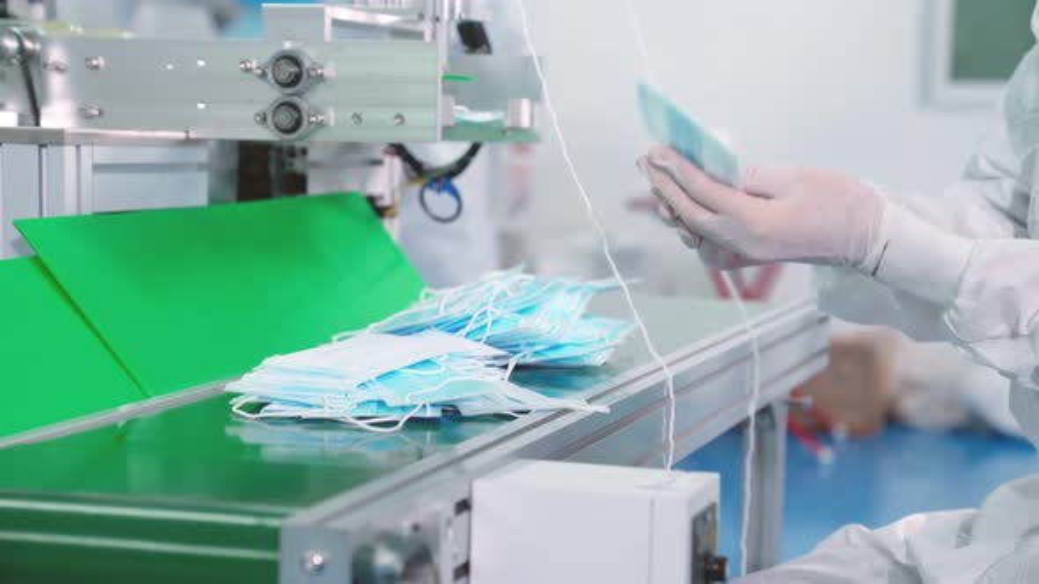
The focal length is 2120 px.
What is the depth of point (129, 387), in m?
1.46
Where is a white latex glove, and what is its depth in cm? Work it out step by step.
Pixel: (770, 215)
Opposite edges: (654, 190), (877, 233)
Span in the image = sqrt((877 - 654)^2 + (233 - 190)^2) = 227 px
Real span: about 16.0 cm
Distance from the camera = focal length * real span / span in the image = 2120 * 16.0 / 227 = 149.4 cm
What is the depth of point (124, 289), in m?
1.51
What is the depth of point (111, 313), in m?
1.49
